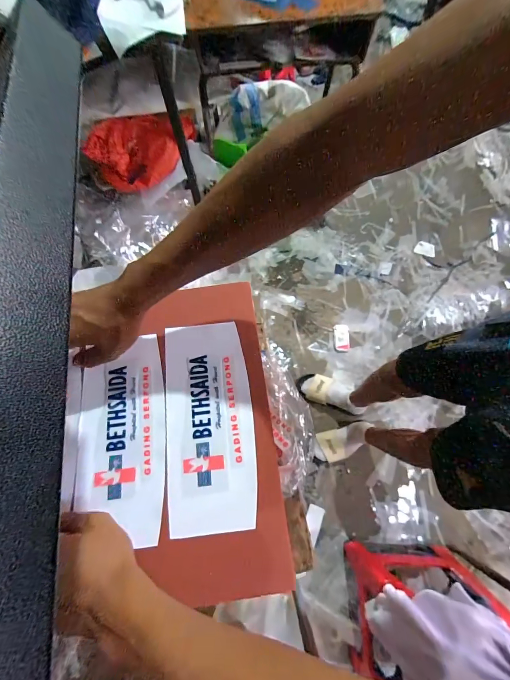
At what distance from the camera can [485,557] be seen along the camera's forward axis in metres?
1.032

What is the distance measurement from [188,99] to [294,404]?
1.257 m

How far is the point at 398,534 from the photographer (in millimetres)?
1061

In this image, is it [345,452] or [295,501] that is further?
[345,452]

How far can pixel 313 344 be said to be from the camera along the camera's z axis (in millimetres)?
1277

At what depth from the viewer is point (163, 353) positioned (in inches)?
16.57

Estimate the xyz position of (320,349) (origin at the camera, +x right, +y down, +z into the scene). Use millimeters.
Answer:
(276, 40, 1270)

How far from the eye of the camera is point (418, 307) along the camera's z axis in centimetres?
131.6

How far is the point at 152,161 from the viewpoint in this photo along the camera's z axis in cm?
128.7

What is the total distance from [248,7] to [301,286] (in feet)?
3.082

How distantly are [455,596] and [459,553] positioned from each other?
38.5 centimetres

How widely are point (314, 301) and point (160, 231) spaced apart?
2.492ft

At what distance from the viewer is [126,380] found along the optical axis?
0.406 meters

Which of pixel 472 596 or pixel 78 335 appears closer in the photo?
pixel 78 335

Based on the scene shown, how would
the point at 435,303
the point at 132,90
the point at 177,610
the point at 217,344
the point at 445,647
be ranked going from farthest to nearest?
the point at 435,303
the point at 132,90
the point at 445,647
the point at 217,344
the point at 177,610

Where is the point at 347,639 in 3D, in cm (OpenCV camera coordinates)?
(26.6, 86.5, 87.6)

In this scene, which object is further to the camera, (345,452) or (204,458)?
(345,452)

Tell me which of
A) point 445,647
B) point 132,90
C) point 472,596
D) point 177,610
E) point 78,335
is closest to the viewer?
point 177,610

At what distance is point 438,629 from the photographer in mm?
606

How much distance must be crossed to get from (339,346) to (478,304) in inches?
25.18

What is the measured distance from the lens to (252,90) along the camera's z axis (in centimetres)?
134.6

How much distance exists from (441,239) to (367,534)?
4.293ft

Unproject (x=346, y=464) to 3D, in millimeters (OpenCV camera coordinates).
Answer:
(333, 457, 1108)
